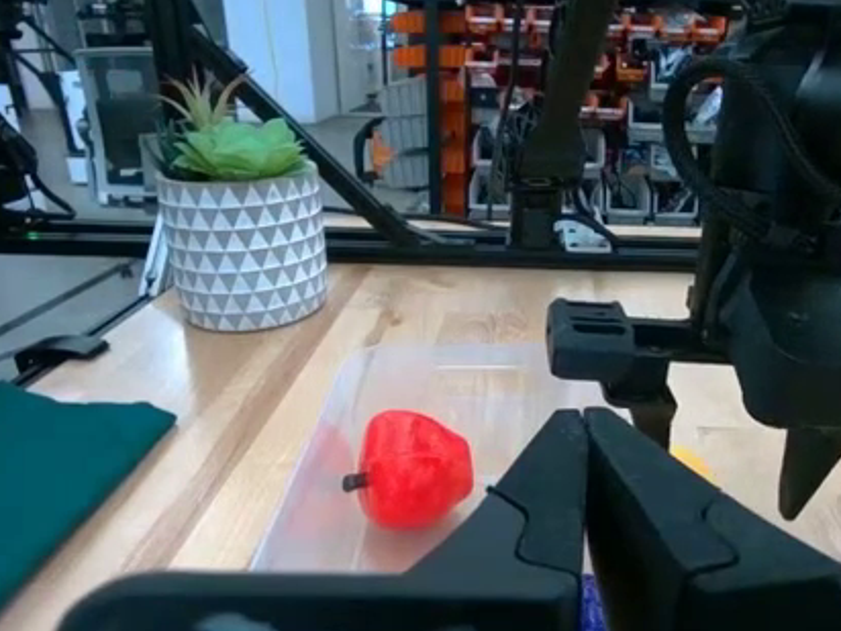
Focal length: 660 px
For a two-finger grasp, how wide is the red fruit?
0.056 m
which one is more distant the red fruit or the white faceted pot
The white faceted pot
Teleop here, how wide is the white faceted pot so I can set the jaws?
0.124 m
